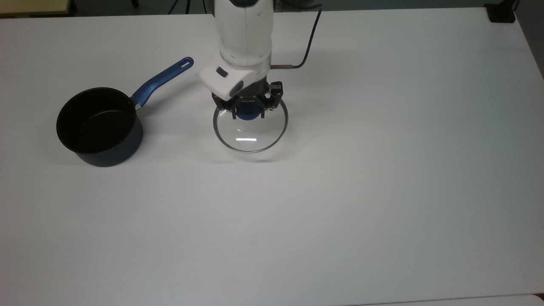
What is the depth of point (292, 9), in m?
0.617
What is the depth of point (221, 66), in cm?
61.6
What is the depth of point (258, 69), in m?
0.618
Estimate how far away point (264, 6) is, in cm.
51.2
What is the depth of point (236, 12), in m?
0.505
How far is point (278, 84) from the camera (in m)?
0.741
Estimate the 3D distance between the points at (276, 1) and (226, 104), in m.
0.249
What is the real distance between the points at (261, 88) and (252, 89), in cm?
2.2
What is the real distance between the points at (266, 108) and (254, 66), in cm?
18.5
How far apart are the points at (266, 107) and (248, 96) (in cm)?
9.6
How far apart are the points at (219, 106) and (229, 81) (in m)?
0.162
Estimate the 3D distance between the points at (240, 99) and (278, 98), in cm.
7.7
